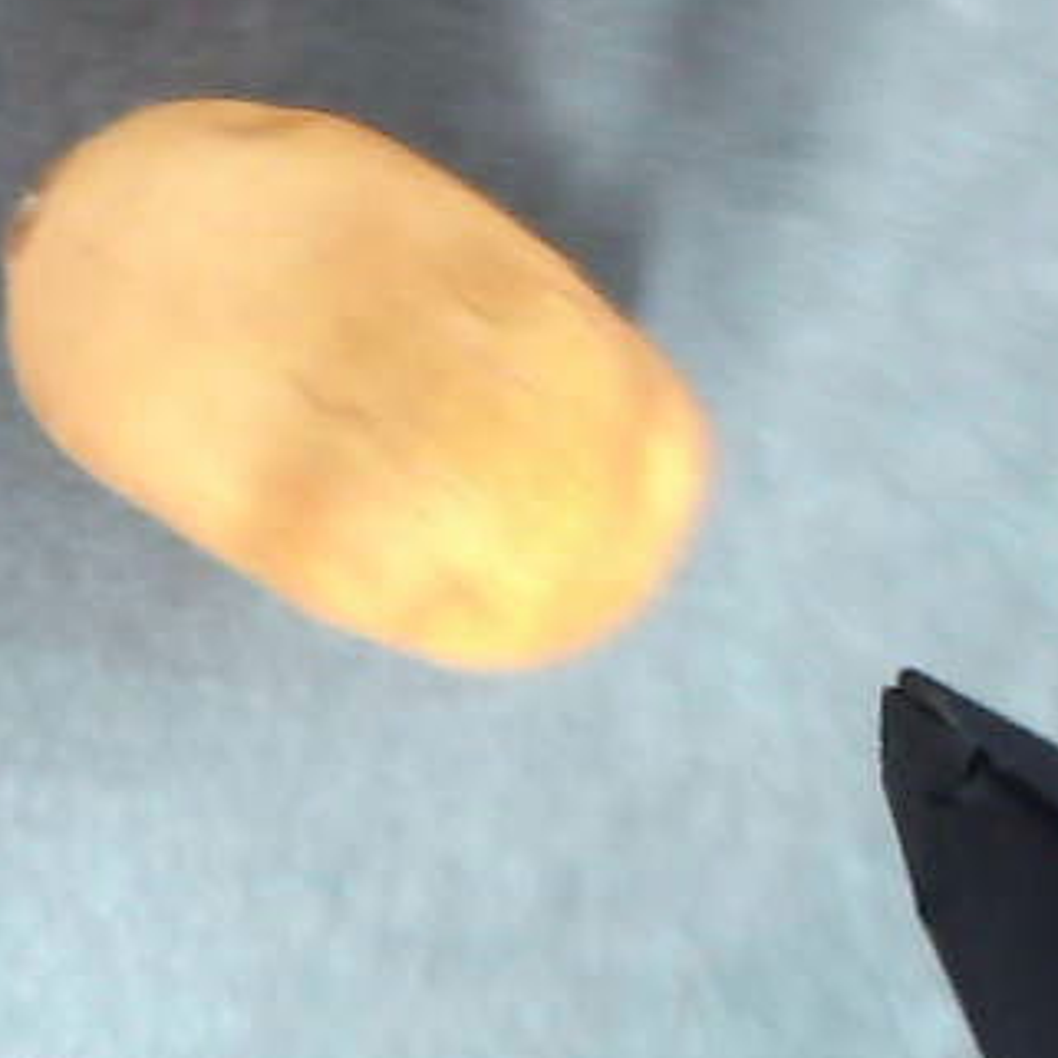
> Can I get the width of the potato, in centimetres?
~5.3 cm
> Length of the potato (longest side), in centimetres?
~9.2 cm
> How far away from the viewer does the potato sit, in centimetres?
~16.8 cm
